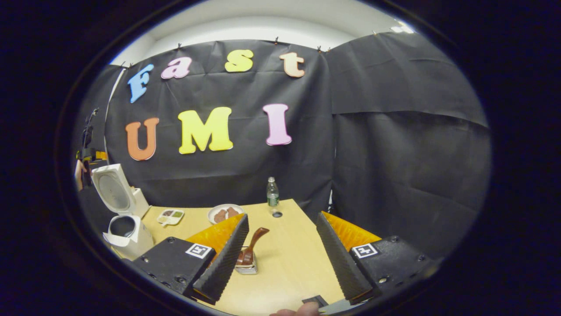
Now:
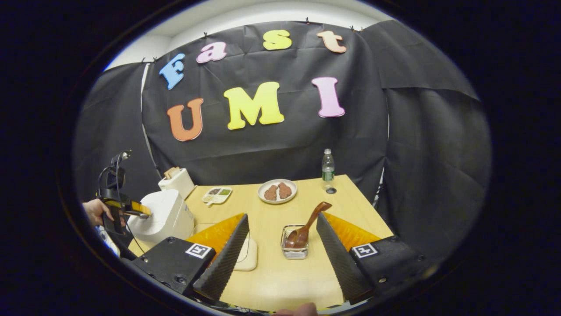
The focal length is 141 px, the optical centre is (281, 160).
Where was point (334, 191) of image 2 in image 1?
[280, 215]
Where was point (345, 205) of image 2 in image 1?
[291, 227]
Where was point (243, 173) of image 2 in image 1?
[193, 197]
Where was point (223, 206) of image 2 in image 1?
[177, 227]
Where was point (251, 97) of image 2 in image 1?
[203, 122]
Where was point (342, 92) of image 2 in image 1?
[292, 119]
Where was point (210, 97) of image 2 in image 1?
[166, 118]
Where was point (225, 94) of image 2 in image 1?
[179, 116]
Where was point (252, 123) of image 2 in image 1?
[202, 148]
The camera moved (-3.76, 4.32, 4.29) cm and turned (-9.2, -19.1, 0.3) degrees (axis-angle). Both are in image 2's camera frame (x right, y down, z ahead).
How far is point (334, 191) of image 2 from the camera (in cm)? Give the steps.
Match in image 1: (280, 215)
Lens distortion: too large to triangulate
Depth by eye ≈ 63.9 cm
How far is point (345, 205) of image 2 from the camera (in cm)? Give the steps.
Match in image 1: (291, 227)
Lens distortion: too large to triangulate
Depth by eye ≈ 52.6 cm
